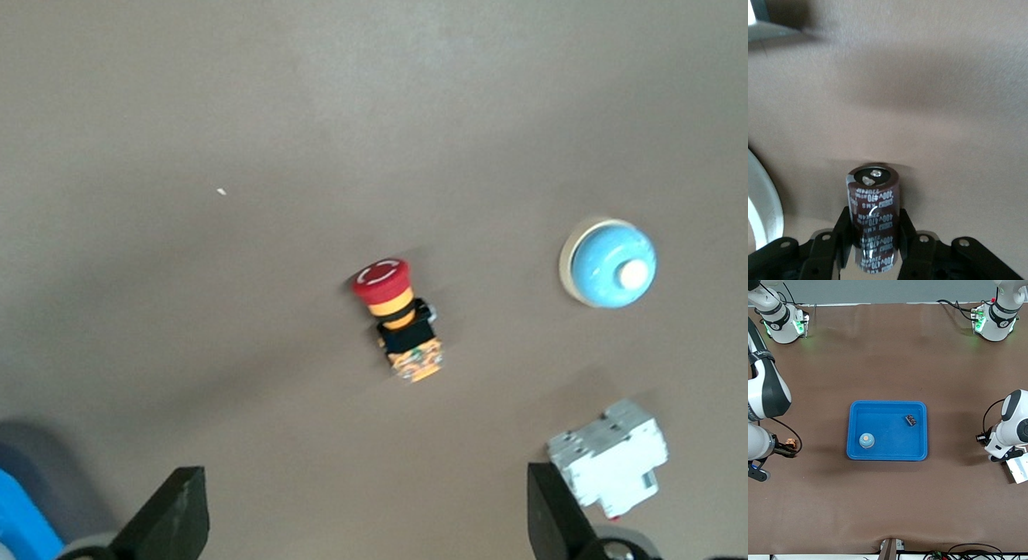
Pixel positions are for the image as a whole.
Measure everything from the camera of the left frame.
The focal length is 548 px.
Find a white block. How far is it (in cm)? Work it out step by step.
Position in the image: (607, 461)
Edge pixels: (593, 421), (637, 503)
Apparent span = √((637 - 593)² + (503 - 421)²) = 93 px
Physical span ≈ 7.1 cm
Depth = focal length · physical span / apparent span = 548 · 7.1 / 93 = 41.8 cm
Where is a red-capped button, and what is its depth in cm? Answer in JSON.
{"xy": [400, 317], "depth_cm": 34.7}
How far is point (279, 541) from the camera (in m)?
0.398
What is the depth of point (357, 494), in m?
0.404
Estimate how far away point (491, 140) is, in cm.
36.1
